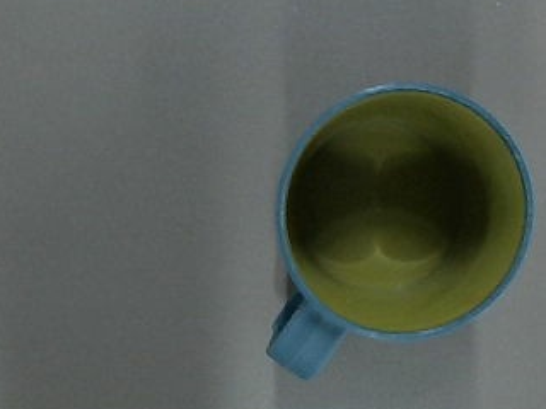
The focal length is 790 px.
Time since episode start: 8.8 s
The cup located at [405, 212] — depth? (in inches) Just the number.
13.6

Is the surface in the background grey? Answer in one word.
Yes

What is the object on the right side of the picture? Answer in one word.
Mug

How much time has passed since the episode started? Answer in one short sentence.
8.8 seconds have passed since the episode started.

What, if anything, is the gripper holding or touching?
Nothing visible

